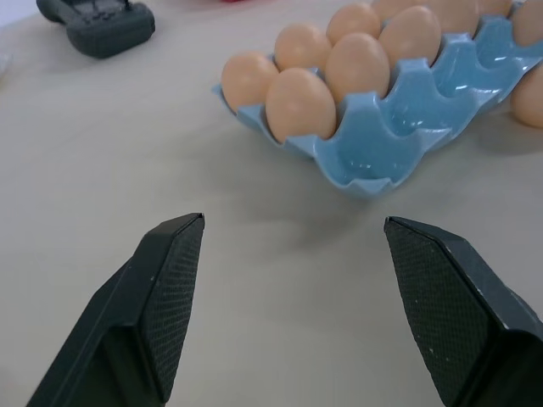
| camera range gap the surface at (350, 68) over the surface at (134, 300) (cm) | 14.1 |
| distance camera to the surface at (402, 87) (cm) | 20.4 |
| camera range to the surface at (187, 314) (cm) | 8.6 |
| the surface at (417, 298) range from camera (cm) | 8.3 |
